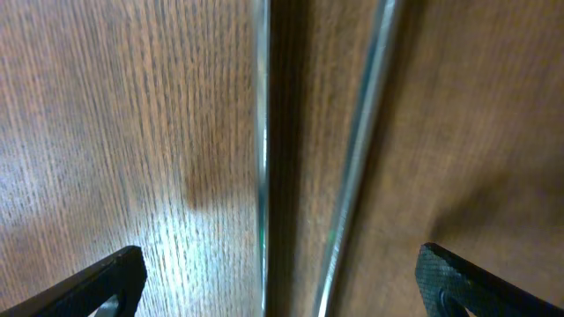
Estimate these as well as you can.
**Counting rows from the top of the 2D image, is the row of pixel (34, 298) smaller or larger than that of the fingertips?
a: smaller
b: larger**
b: larger

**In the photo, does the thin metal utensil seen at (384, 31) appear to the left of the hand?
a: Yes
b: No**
b: No

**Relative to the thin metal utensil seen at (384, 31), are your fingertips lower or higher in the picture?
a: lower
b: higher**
a: lower

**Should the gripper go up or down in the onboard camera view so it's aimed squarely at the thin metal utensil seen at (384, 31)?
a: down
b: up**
b: up

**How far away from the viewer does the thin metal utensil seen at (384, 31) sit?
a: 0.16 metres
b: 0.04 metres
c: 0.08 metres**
c: 0.08 metres

